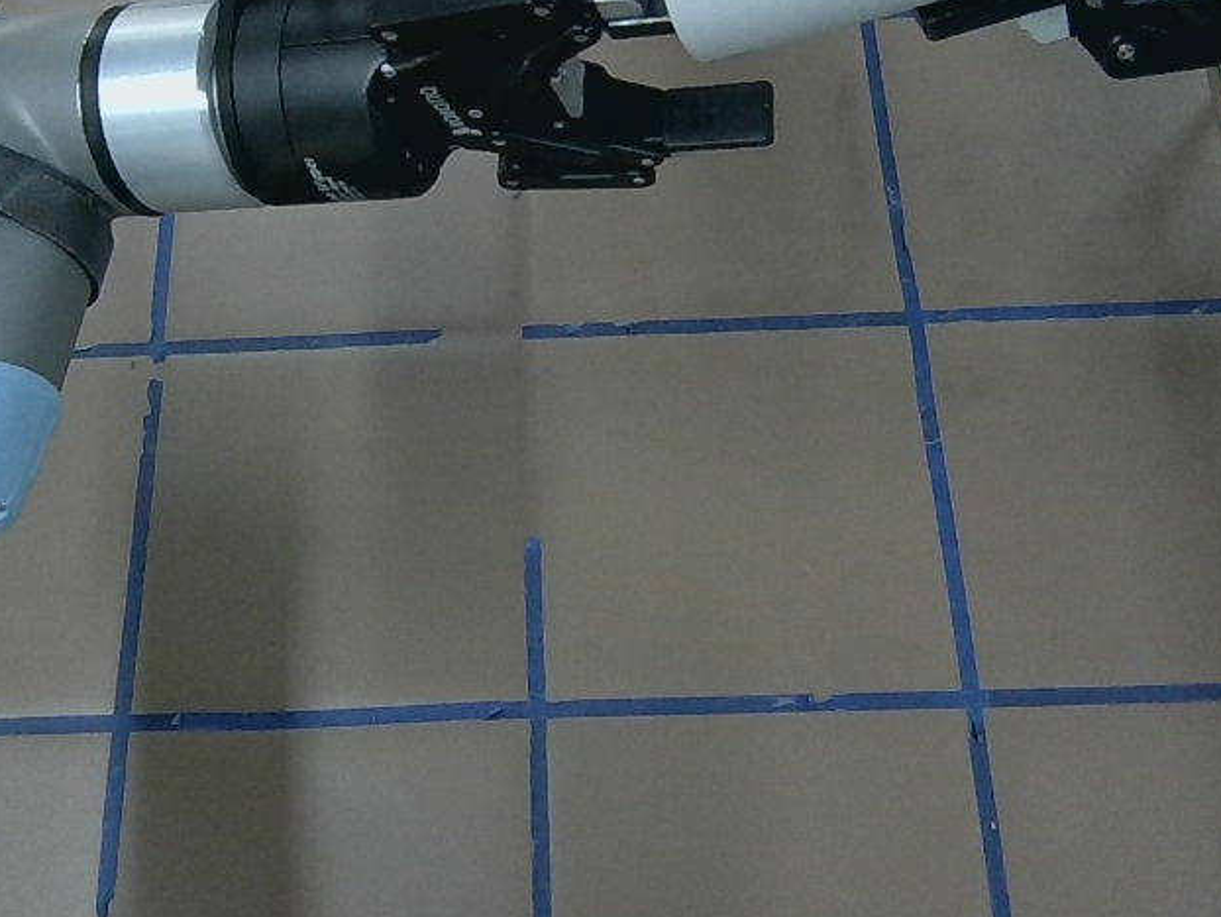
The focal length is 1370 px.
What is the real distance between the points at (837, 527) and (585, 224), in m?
0.254
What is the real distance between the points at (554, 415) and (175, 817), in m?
0.323
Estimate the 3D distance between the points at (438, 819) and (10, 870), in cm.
24.1
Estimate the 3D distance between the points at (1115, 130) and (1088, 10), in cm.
59.9
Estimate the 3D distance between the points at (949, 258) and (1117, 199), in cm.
12.0
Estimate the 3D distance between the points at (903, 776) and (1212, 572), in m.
0.222
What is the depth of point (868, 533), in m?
0.821
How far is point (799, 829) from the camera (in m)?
0.750
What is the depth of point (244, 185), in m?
0.469
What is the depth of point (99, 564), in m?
0.835
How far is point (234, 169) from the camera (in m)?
0.464
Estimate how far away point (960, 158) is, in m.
0.919
